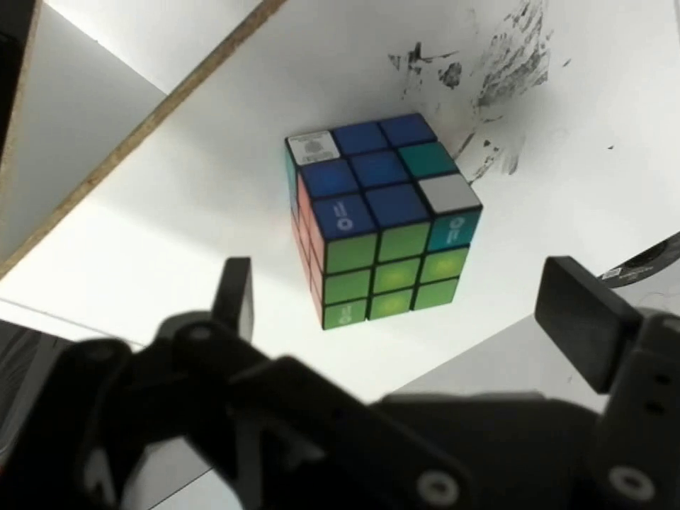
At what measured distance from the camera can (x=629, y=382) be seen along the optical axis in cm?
9.3

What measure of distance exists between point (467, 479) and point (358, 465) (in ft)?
0.05

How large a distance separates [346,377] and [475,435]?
300mm

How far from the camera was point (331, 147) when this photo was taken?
218mm

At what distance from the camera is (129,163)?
207 millimetres

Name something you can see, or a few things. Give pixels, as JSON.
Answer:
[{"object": "cube", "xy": [383, 220]}]

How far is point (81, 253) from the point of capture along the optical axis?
9.15 inches

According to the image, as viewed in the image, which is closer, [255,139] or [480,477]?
[480,477]

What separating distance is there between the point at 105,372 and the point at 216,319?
29 mm

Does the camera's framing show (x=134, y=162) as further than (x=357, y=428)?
Yes

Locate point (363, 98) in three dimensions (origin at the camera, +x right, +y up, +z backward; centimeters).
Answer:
(1.0, 6.6, -21.9)

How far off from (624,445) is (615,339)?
0.06 meters

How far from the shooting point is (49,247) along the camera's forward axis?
22.3 cm

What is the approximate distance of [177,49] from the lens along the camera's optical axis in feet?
1.55

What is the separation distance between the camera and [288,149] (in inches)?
8.63

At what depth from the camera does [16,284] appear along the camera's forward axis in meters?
0.23

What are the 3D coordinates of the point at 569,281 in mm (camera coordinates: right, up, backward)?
(64, -7, -148)

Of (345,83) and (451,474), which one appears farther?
(345,83)
